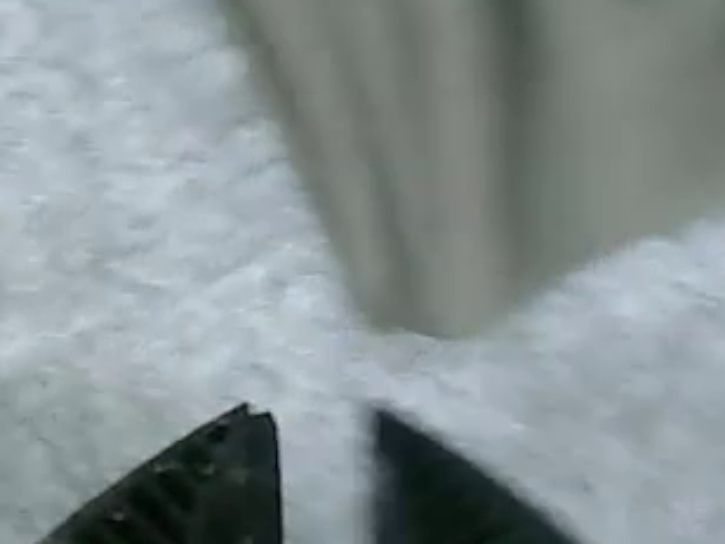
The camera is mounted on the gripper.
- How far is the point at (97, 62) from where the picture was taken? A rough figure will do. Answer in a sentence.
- The point at (97, 62) has a depth from the camera of 18 centimetres.
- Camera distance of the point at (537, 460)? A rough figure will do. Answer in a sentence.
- The depth of the point at (537, 460) is 22 centimetres.
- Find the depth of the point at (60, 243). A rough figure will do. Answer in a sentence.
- The scene depth at the point at (60, 243) is 19 centimetres.
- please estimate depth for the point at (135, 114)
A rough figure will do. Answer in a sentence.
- Measured from the camera, the point at (135, 114) is 18 centimetres away.
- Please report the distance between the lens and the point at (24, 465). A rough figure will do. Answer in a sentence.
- The range from the camera to the point at (24, 465) is 21 centimetres.
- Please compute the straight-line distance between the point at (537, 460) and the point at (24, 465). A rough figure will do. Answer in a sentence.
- Going straight from the point at (537, 460) to the point at (24, 465) covers 10 centimetres.
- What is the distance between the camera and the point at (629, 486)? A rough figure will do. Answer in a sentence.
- The camera's distance to the point at (629, 486) comes out to 22 centimetres.
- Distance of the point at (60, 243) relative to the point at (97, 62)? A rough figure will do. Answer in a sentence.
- The point at (60, 243) lies at a distance from the point at (97, 62) of about 3 centimetres.
